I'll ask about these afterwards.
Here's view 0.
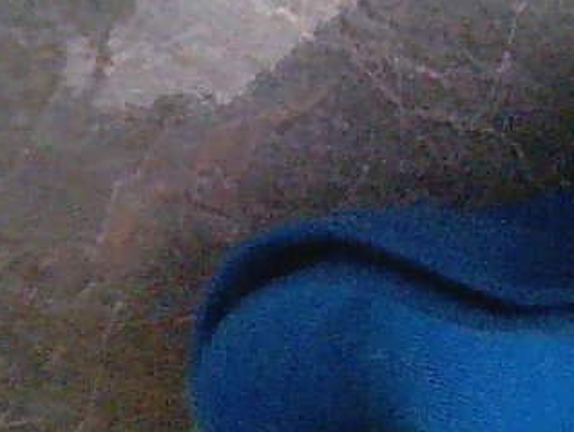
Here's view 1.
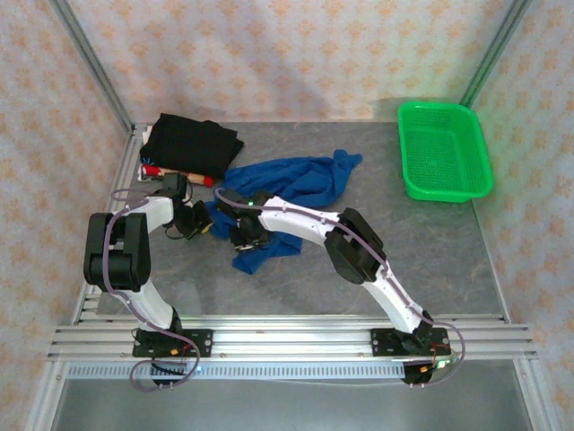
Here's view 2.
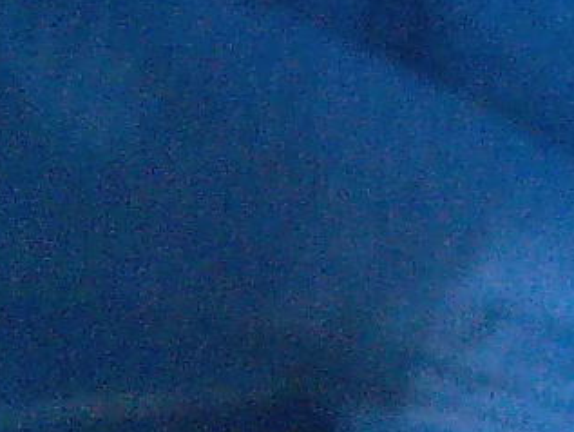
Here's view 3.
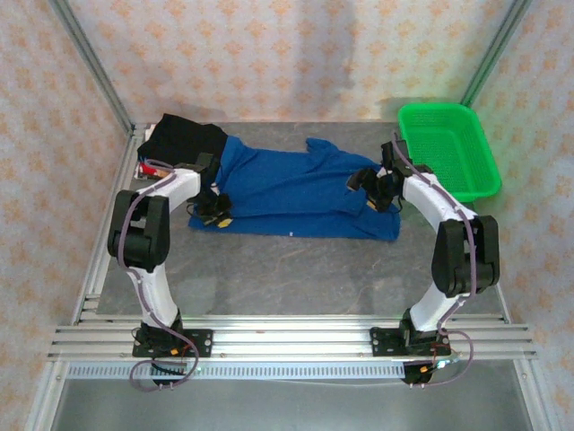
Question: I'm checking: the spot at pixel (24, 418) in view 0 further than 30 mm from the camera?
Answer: yes

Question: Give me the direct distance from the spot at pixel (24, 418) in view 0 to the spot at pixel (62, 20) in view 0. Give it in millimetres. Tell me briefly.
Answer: 40 mm

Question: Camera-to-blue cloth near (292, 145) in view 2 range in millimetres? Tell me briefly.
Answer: Looks like 80 mm.

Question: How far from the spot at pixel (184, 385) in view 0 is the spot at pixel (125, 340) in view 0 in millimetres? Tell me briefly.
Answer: Just about 9 mm.

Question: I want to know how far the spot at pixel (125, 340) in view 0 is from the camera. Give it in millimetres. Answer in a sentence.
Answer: It's roughly 75 mm from the lens.

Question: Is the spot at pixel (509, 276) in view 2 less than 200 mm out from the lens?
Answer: yes

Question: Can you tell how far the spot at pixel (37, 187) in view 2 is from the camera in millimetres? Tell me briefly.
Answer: Close to 77 mm.

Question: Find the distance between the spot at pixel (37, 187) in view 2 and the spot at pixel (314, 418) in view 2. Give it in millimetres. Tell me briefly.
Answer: About 50 mm.

